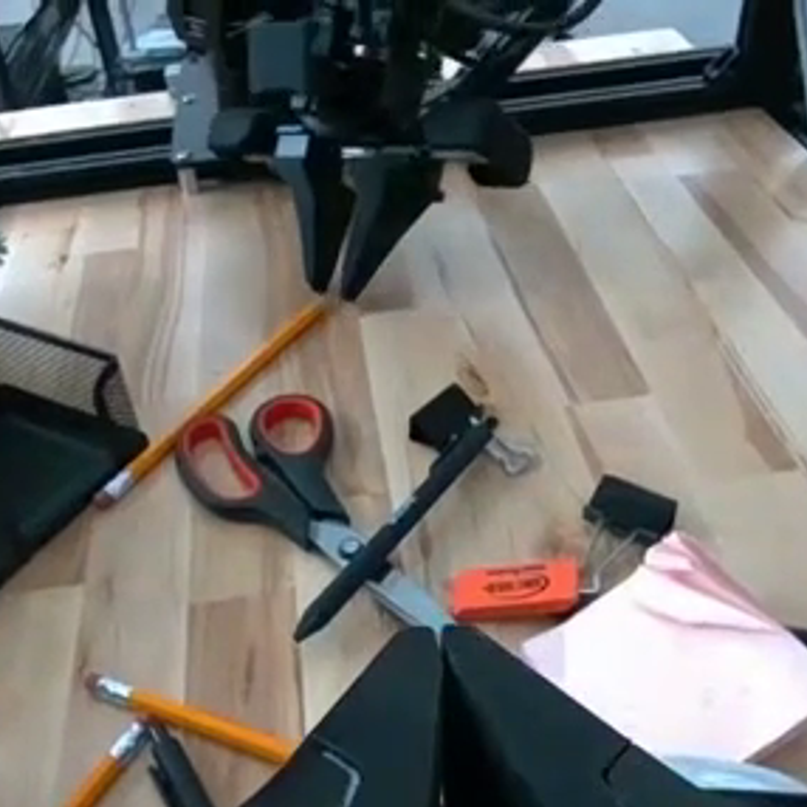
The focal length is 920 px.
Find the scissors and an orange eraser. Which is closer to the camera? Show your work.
Scissors: pixel (286, 498), depth ≈ 39.7 cm
Orange eraser: pixel (512, 591), depth ≈ 34.4 cm
Depths: 34.4 < 39.7
Answer: orange eraser
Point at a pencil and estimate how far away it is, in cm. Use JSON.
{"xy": [311, 314], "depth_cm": 50.1}
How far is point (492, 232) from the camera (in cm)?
55.7
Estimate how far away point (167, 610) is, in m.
0.37
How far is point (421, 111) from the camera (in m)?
0.48
